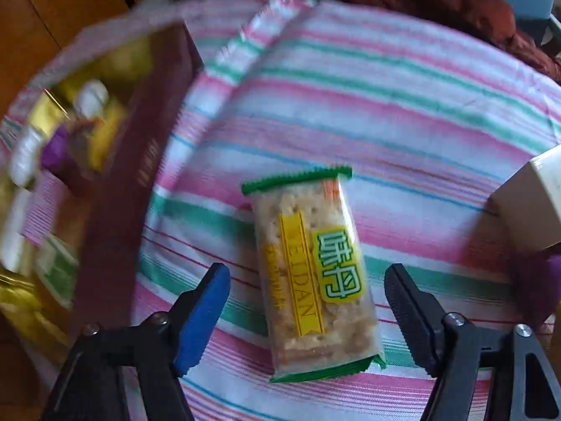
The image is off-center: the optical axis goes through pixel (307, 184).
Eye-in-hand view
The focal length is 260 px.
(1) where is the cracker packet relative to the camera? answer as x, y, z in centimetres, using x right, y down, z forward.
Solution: (0.4, 4.3, 11.1)
